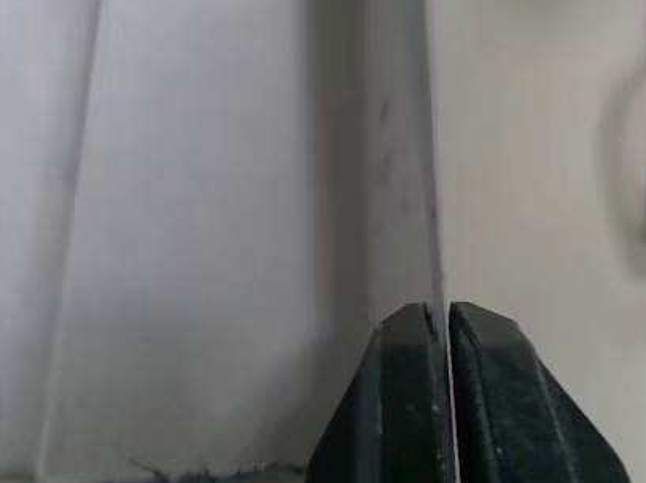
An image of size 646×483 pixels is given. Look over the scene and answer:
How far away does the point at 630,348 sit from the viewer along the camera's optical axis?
11.3 centimetres

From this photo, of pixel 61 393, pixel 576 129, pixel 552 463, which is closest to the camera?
pixel 552 463

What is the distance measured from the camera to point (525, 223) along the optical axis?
0.409ft

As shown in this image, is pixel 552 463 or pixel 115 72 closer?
pixel 552 463

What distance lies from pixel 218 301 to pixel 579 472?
7.2cm

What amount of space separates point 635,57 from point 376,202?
0.229ft

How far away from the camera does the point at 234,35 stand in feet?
0.465

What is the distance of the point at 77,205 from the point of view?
12.7 centimetres

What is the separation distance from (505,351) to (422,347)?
0.010m

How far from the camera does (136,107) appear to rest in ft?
0.444

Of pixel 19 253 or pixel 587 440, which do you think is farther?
pixel 19 253

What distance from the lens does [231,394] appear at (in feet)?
0.343

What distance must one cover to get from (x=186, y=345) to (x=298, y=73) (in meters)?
0.063

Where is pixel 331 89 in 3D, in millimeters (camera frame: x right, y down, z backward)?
(2, -32, -134)

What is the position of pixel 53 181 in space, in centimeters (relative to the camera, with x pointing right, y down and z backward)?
(-5.3, -1.2, -13.0)

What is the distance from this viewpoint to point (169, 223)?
123mm

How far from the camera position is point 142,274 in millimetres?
118

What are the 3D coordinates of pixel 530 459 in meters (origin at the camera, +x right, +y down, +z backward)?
(0.021, 0.022, -0.060)

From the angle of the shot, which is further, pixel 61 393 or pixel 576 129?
pixel 576 129

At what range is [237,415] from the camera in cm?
10.3

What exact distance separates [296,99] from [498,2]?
5.5 centimetres

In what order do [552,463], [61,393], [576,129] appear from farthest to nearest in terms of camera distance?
1. [576,129]
2. [61,393]
3. [552,463]

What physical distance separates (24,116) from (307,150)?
0.061 metres
